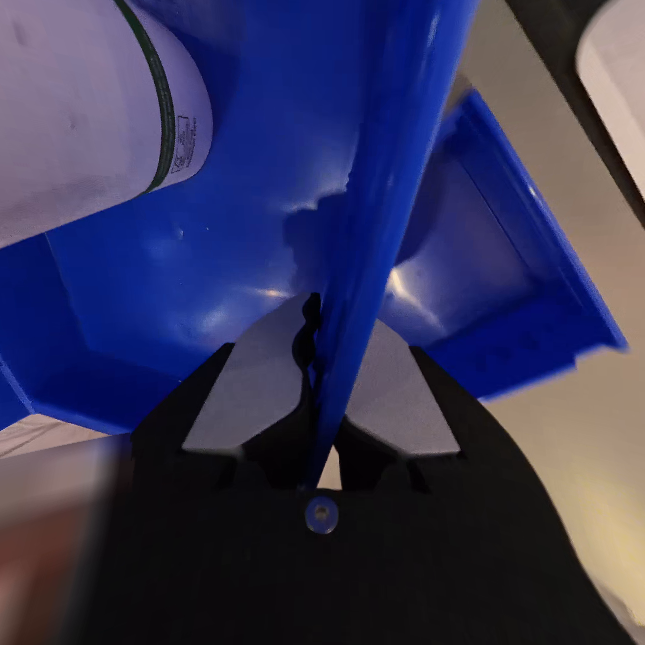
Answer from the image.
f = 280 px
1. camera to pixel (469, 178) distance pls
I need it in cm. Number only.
26.8
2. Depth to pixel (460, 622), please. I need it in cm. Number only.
3.8
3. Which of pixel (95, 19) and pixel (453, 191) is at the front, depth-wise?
pixel (95, 19)
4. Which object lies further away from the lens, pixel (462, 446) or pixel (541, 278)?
pixel (541, 278)
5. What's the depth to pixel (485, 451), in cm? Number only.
6.3
